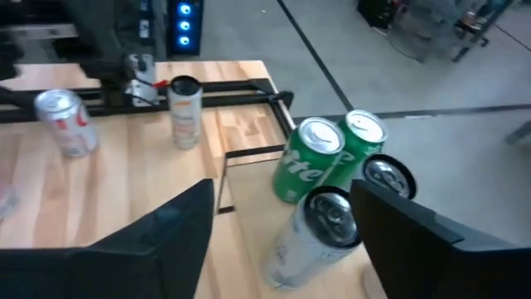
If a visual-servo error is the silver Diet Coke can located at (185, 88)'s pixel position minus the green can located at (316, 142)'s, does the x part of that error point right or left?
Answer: left
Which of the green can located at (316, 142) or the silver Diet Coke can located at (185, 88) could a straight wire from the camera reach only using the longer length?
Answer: the silver Diet Coke can
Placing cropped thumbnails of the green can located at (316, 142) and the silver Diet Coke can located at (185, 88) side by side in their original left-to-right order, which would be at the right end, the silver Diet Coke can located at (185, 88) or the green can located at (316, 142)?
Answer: the green can
